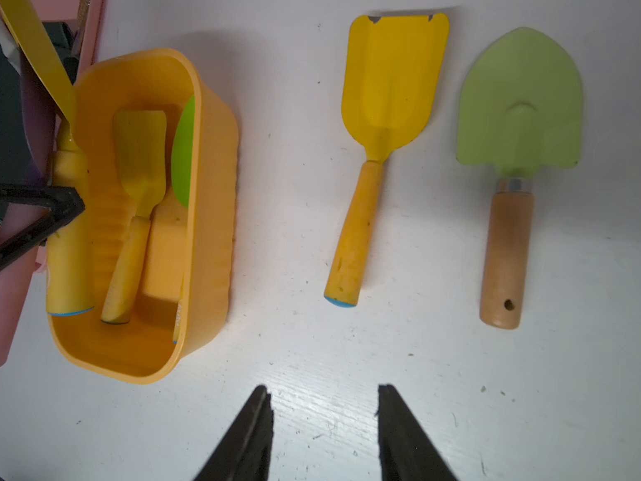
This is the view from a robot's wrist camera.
Input: Give me the range from the camera to the small yellow shovel at (x=135, y=174). Answer in cm.
Output: 28.2 centimeters.
Input: Between the bright green blade at (x=184, y=152) and the big yellow shovel at (x=387, y=101), how far is it? Answer in cm.
Output: 18.7 centimeters.
Input: How far back from the lens is the pale green shovel at (x=519, y=118)? Answer in cm.
Output: 18.4 centimeters.
Input: Between the big yellow shovel at (x=387, y=101) and the bright green blade at (x=184, y=152), what's closest to the camera?
Output: The big yellow shovel.
